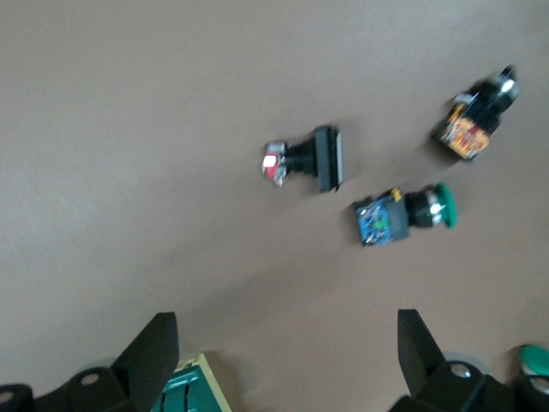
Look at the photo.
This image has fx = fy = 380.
The planar move that aligns the end effector with the switch at (194, 392) is 88 millimeters left and 135 millimeters down.
